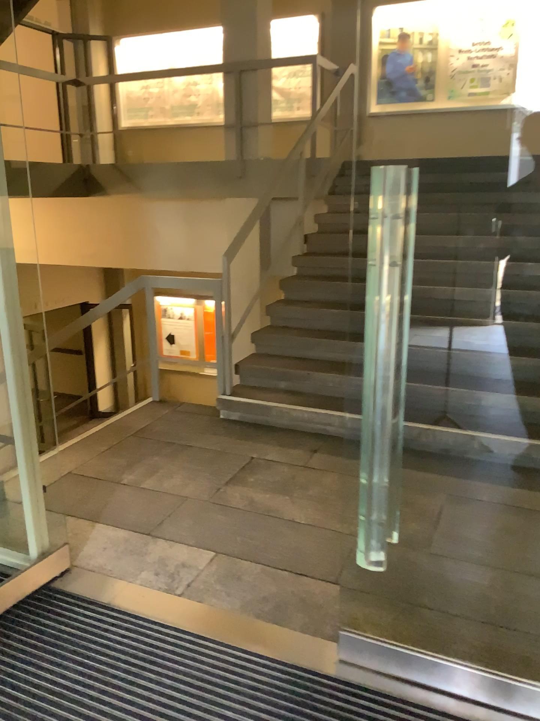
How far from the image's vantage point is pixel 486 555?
99.7 inches

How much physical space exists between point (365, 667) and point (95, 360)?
126 inches

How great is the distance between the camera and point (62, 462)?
11.2ft

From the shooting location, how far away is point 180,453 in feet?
11.6

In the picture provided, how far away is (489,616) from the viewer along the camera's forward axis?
2.17m

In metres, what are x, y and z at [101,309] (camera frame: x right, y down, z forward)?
(-1.23, -0.31, 4.38)

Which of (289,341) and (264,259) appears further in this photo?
(264,259)

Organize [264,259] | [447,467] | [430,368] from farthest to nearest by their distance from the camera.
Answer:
[264,259]
[430,368]
[447,467]

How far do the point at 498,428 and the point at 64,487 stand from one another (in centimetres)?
246

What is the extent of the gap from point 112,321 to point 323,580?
2.71 metres

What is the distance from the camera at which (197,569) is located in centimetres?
243

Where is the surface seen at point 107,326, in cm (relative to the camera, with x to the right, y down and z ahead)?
(-120, -19, 441)

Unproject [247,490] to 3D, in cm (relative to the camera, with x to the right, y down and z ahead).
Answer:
(-11, 71, 309)

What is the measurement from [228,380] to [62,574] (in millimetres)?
1911

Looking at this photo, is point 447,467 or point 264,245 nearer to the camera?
point 447,467

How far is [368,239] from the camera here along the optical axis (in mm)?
2029

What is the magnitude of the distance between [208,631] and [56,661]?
0.50 metres

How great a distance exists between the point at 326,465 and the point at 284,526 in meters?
0.71

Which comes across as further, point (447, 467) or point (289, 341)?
point (289, 341)

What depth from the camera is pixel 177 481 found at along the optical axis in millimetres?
3186

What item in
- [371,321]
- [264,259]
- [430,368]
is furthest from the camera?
[264,259]

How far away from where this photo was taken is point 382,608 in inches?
87.0

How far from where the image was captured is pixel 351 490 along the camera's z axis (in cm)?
313
